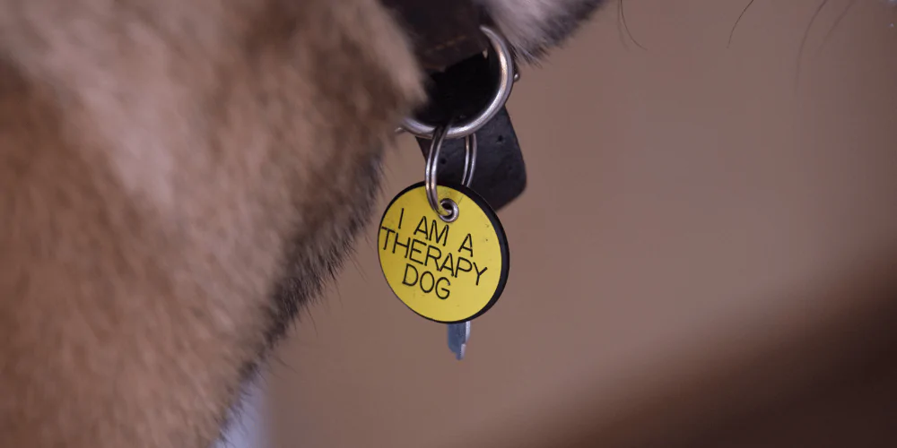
How far would I have to move to get from the round dog tag at (443, 254) to point (184, 238) in a straight line? 5.3 centimeters.
Where along the depth axis is the round dog tag at (443, 254), counting from the camera? 13.4 centimeters.
Estimate depth: point (370, 128). 10.2 centimeters.
